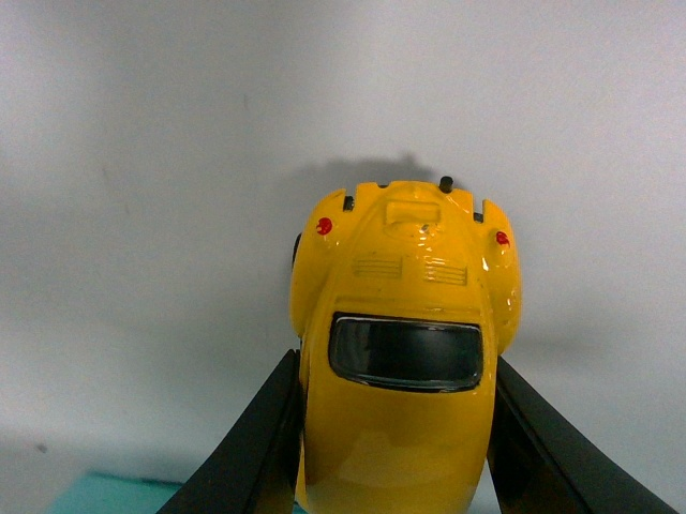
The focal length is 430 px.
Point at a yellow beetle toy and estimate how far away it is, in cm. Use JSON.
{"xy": [405, 353], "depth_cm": 7.4}
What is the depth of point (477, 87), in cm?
9.1
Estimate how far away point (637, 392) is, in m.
0.12
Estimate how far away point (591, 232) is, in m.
0.10
